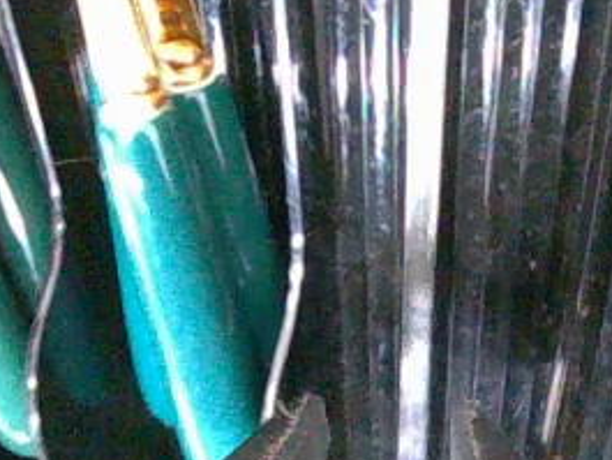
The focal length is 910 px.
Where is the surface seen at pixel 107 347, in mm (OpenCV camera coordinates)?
(-37, 22, 175)

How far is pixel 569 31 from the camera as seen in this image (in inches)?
4.61

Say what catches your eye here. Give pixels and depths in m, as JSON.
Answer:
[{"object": "thin pale chopstick", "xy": [423, 169], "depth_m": 0.134}]

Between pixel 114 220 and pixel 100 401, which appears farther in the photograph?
pixel 100 401

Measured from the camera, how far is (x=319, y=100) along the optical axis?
0.14 meters

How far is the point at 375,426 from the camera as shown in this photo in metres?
0.17

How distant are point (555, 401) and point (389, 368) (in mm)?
30

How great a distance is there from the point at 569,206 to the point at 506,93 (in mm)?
20

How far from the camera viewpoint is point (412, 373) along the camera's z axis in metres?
0.16

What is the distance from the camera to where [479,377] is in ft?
0.52

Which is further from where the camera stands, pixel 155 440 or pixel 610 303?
pixel 155 440

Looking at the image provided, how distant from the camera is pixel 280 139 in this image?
5.55 inches

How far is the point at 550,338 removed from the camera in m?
0.14

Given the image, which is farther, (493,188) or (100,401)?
(100,401)

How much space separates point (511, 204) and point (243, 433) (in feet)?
0.20

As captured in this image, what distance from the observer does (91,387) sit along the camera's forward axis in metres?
0.17

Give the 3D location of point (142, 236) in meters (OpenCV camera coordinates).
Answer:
(-0.024, 0.001, 0.138)

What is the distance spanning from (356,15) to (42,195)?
0.07m
